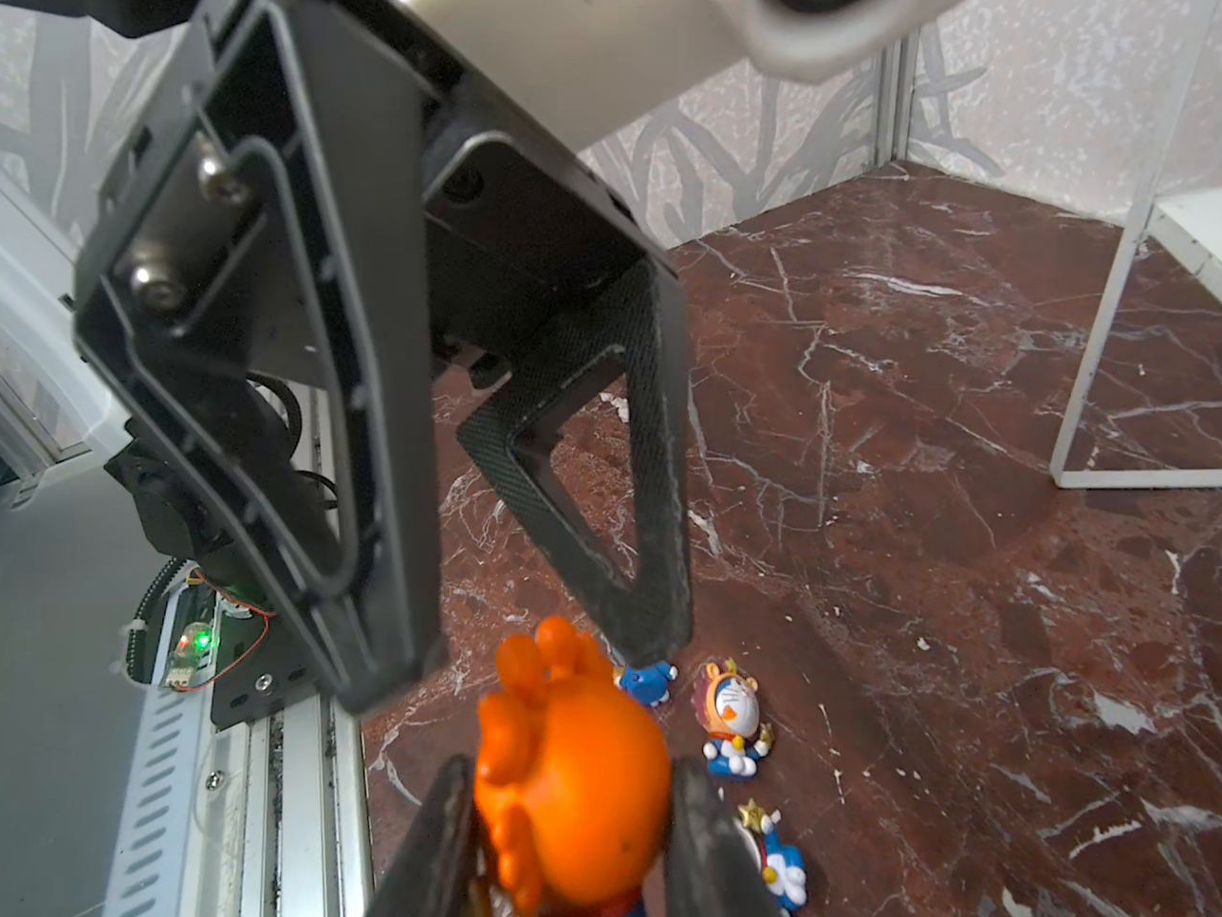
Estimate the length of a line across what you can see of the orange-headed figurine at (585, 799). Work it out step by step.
True size ≈ 2.5 cm
Edges: (474, 799), (669, 799)
Size in pixels = 669 - 474 = 195 px
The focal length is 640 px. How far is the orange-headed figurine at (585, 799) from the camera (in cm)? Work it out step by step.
Distance = focal length · true size / size in pixels = 640 · 2.5 / 195 = 8.2 cm
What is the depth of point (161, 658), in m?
0.425
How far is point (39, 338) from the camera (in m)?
0.312
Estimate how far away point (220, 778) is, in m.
0.349
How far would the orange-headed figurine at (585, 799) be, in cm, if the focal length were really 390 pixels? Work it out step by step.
Distance = focal length · true size / size in pixels = 390 · 2.5 / 195 = 5.0 cm
